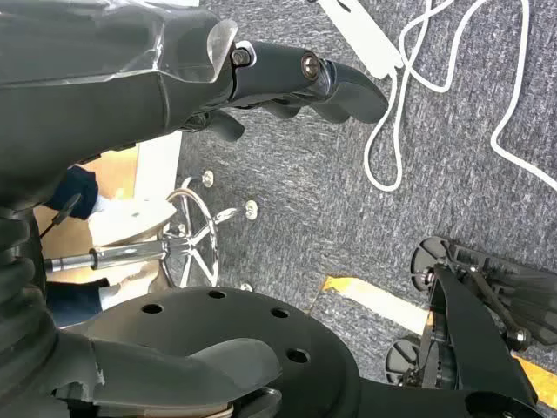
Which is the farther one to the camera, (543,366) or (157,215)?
(157,215)

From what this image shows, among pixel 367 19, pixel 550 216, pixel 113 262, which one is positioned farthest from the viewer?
pixel 113 262

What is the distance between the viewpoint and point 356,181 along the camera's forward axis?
59.5 centimetres

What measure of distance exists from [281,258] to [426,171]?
324mm

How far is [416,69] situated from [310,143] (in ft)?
0.697

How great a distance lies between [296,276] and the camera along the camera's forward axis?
0.701 metres

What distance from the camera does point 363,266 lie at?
0.594 meters

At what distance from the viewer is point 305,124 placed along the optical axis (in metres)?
0.661

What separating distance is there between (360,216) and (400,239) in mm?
75

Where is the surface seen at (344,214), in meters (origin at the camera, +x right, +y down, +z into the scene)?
(0.108, 0.009, 0.616)

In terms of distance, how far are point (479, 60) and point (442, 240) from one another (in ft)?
0.748

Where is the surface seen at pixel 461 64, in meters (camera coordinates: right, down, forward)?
(0.230, -0.181, 0.469)

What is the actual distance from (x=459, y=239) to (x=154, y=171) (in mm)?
705

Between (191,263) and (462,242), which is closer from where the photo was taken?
(462,242)

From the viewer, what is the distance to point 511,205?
43.9cm

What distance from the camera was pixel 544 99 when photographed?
41.0 cm

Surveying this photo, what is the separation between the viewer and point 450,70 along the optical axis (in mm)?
478

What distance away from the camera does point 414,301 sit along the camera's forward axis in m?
0.535

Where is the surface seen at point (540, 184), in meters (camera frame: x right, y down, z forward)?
(0.295, -0.028, 0.417)

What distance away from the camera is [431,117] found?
50.1cm

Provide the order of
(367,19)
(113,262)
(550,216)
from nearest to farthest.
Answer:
(550,216) → (367,19) → (113,262)

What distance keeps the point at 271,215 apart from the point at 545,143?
45.5 centimetres
